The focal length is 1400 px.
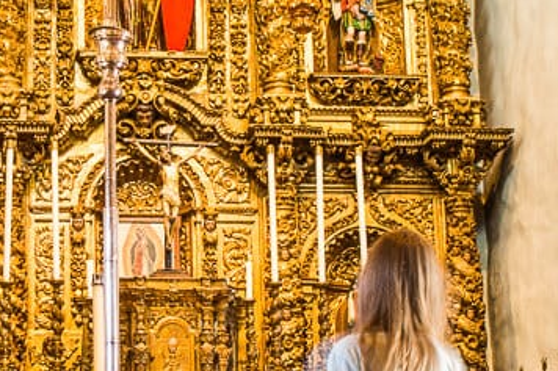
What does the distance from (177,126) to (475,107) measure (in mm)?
2849

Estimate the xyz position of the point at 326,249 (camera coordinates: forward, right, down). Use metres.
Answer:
(13.29, 0.45, 0.61)

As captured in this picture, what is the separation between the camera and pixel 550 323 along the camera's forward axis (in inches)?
496

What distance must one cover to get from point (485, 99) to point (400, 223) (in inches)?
70.8

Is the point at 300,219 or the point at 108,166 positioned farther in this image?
the point at 300,219

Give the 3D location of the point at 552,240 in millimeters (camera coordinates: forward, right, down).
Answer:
(12682, 2422, 490)

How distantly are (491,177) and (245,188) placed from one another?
2.54 m

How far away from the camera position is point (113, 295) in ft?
18.5

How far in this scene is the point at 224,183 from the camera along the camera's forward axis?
1313cm

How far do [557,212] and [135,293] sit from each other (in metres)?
3.90

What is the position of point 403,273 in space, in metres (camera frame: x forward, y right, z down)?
(3.47, 0.30, 0.22)

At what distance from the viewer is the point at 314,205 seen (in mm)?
13179

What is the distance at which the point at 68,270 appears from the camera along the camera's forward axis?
491 inches

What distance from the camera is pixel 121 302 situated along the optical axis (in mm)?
11243

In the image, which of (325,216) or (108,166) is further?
(325,216)

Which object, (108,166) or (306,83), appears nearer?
(108,166)

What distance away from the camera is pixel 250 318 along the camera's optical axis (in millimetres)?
12582

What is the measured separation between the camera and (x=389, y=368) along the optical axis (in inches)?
135

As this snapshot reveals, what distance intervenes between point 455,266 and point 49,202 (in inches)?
150

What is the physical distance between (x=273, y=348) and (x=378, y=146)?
2.19 meters

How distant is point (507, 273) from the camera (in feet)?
44.4
